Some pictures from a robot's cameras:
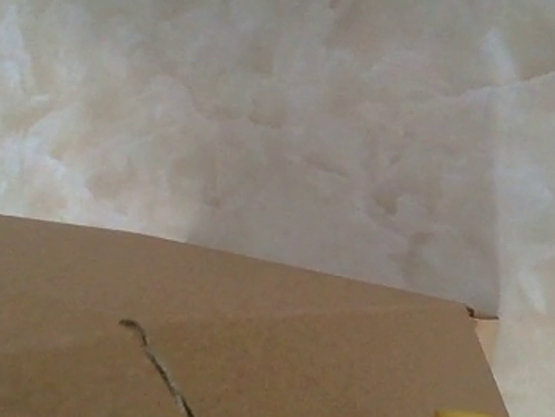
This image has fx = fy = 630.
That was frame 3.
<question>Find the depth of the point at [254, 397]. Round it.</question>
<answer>The point at [254, 397] sits about 9 cm away.</answer>
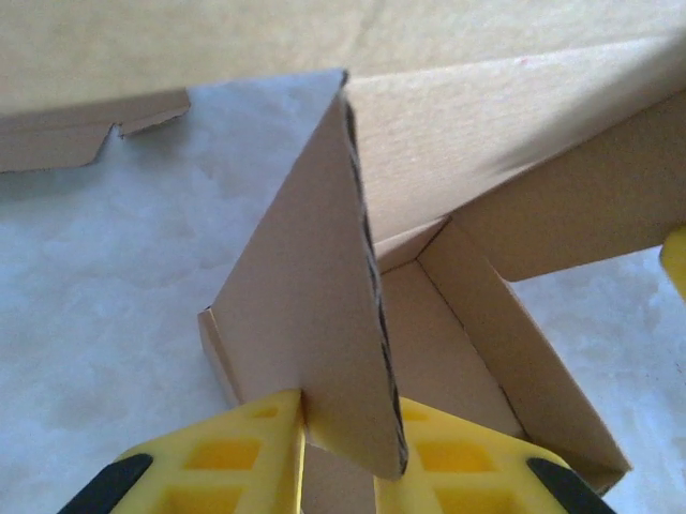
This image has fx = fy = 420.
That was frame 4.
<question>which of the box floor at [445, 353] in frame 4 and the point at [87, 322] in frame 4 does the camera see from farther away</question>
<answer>The box floor at [445, 353] in frame 4 is farther.</answer>
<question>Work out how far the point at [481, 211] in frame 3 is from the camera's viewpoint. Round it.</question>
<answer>It's about 24 cm away.</answer>
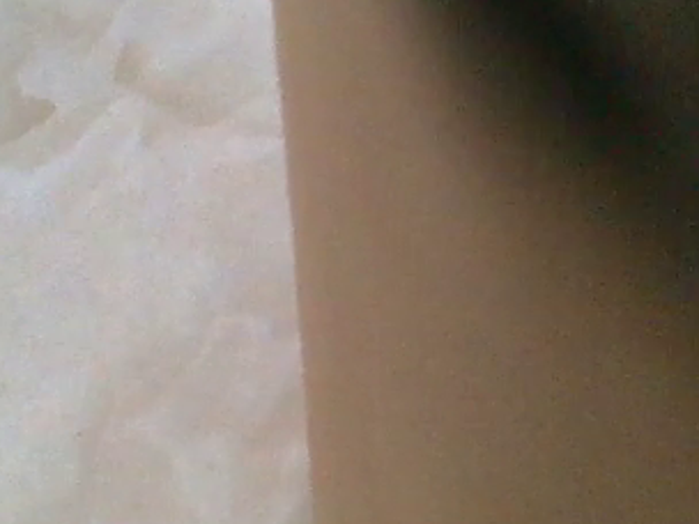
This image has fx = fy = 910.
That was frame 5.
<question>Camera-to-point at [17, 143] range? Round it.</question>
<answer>Around 16 cm.</answer>
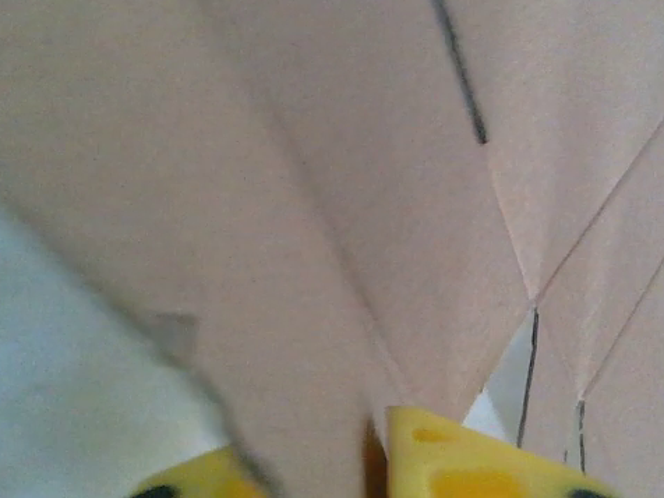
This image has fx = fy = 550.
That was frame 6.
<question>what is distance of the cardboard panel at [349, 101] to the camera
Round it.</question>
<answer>Depth: 11 cm.</answer>
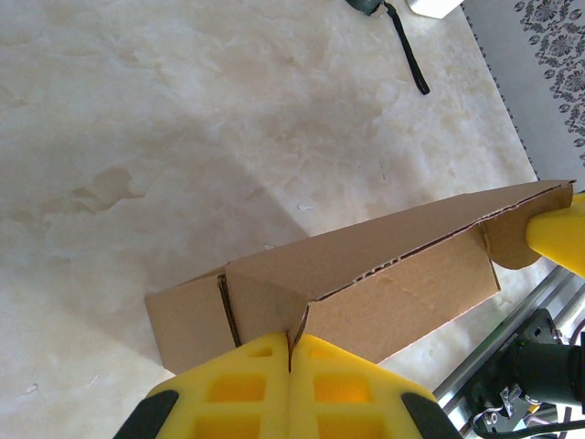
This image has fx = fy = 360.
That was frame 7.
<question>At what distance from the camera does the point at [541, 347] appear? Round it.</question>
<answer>About 39 cm from the camera.</answer>
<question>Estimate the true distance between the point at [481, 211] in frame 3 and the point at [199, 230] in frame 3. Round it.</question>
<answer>The distance is about 13 cm.</answer>
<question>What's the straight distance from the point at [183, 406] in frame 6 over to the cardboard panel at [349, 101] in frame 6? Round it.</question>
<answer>Close to 6 cm.</answer>
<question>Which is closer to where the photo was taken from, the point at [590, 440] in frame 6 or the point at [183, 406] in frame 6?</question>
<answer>Closer: the point at [183, 406] in frame 6</answer>
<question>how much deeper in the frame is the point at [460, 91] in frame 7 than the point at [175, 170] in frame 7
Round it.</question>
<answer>My estimate is 23 cm.</answer>
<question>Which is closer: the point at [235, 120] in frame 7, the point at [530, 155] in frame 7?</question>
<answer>The point at [235, 120] in frame 7 is closer.</answer>
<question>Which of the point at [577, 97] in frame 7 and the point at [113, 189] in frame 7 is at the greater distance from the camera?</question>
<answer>The point at [577, 97] in frame 7, by depth.</answer>
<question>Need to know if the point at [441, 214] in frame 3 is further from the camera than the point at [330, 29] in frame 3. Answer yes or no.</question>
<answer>No</answer>
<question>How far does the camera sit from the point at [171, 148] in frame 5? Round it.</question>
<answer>I'd estimate 16 cm.</answer>
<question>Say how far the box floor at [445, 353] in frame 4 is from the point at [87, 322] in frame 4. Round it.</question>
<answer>They're about 20 cm apart.</answer>
